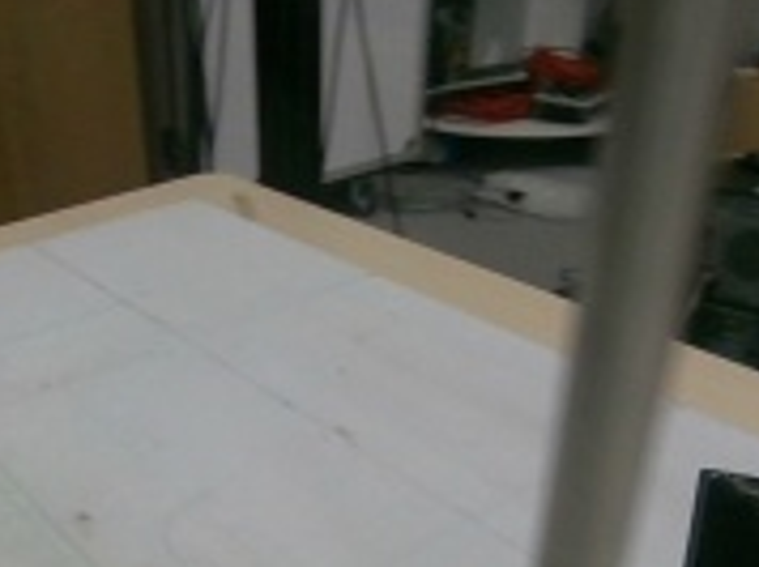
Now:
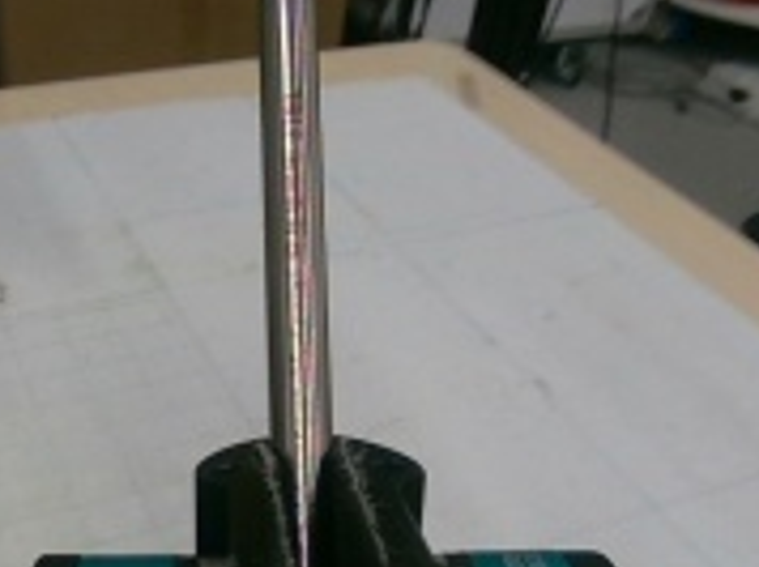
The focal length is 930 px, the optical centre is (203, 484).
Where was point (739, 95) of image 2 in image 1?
[516, 196]
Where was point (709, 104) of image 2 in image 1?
[493, 207]
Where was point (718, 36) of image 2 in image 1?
[484, 152]
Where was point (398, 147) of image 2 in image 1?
[179, 259]
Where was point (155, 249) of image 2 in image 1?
out of view
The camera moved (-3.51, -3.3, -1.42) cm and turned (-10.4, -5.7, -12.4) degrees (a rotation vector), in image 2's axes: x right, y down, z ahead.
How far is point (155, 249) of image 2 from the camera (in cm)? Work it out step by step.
Match in image 1: out of view, so can't triangulate
Estimated depth ≈ 46.7 cm
